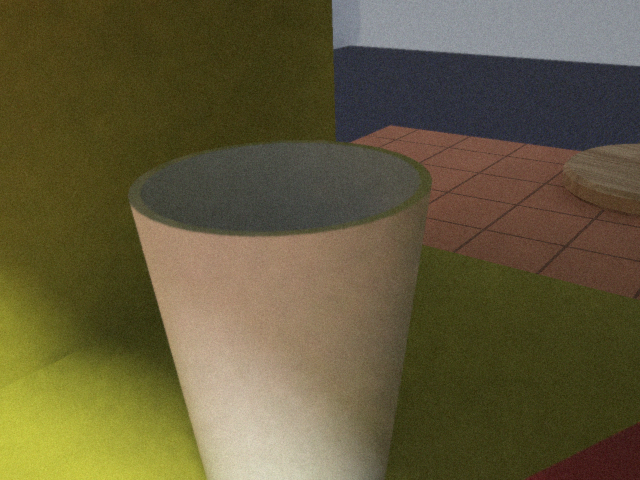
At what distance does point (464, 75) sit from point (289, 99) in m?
4.24

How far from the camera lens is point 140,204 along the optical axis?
0.626 feet

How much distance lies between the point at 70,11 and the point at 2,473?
157 millimetres

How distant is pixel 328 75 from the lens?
39.5 centimetres

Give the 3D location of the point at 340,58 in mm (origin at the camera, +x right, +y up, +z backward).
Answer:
(135, 1194, -5119)

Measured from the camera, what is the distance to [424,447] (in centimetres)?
24.5

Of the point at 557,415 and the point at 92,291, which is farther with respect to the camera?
the point at 92,291

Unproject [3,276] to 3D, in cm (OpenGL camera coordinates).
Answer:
(-11.2, -1.3, -27.6)

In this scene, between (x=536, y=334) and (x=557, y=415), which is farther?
(x=536, y=334)

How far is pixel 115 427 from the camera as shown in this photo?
0.26 metres

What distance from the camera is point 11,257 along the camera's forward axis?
0.28 metres

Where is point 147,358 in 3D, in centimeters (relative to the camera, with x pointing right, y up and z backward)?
(-6.7, -4.6, -30.2)

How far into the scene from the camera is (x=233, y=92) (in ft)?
1.13

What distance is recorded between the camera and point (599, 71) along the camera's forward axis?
4.41 meters

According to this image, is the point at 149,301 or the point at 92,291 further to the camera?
the point at 149,301

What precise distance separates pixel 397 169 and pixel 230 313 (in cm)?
6.9

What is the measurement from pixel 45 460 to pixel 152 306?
0.10 m

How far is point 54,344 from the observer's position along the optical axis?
29.9cm

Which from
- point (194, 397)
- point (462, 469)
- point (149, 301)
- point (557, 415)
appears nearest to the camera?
point (194, 397)

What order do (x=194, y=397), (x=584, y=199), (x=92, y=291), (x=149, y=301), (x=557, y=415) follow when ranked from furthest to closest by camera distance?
(x=584, y=199), (x=149, y=301), (x=92, y=291), (x=557, y=415), (x=194, y=397)

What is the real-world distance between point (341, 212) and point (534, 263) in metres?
0.17

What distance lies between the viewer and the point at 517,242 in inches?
16.04

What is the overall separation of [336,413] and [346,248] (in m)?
0.05
